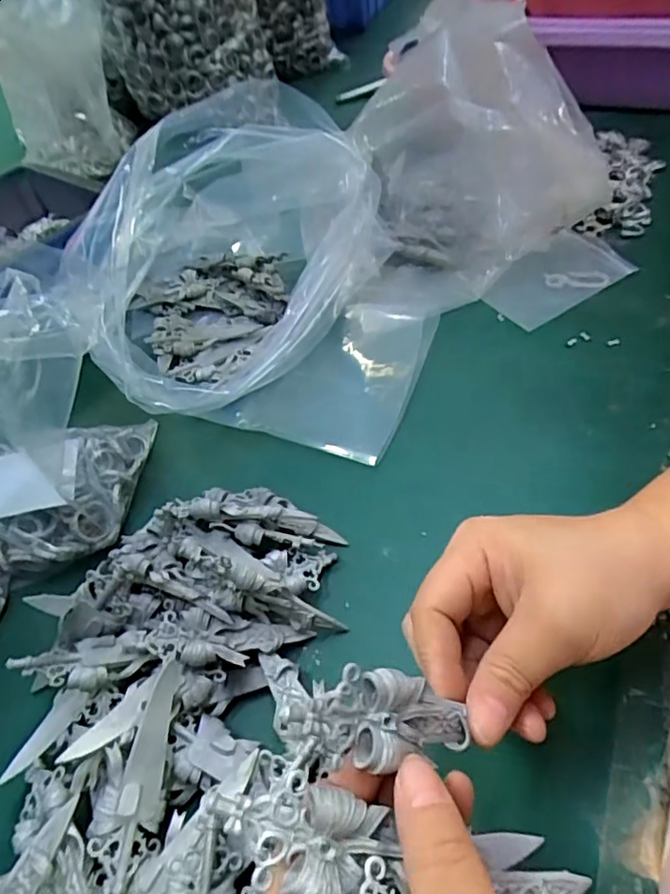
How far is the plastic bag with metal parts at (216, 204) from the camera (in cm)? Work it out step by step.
Opposite edges: (252, 79), (252, 432)
True size ≈ 26.3 cm
Size in pixels = 432 - 79 = 353 px
Focal length ≈ 580 px
Distance = focal length × true size / size in pixels = 580 × 26.3 / 353 = 43.2 cm
